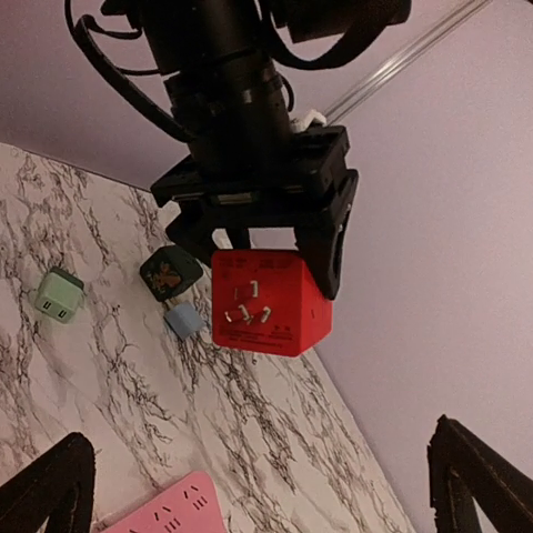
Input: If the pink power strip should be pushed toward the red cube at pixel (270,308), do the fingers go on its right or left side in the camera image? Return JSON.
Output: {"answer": "left"}
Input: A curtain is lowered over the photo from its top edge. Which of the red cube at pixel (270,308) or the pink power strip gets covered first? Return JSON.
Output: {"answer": "the red cube"}
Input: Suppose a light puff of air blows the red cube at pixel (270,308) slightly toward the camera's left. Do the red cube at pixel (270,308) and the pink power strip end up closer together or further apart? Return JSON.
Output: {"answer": "closer together"}
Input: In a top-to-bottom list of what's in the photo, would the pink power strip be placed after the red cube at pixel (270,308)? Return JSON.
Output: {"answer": "yes"}
